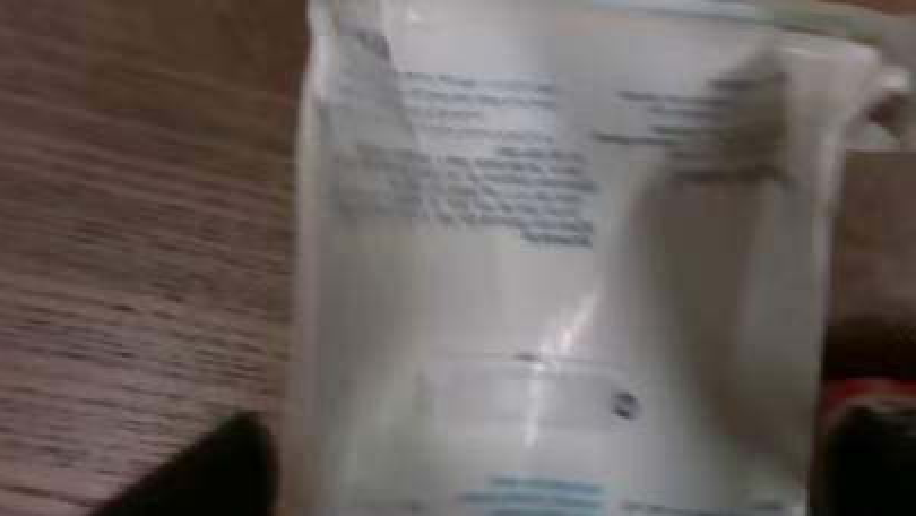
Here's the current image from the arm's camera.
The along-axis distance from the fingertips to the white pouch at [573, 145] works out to 1.9 cm.
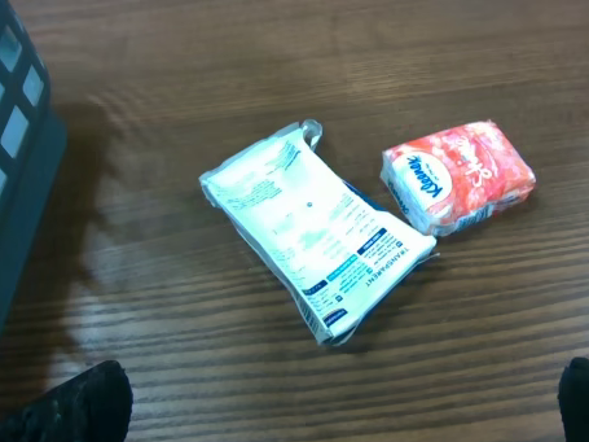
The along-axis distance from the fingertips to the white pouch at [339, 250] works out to 11.6 cm.
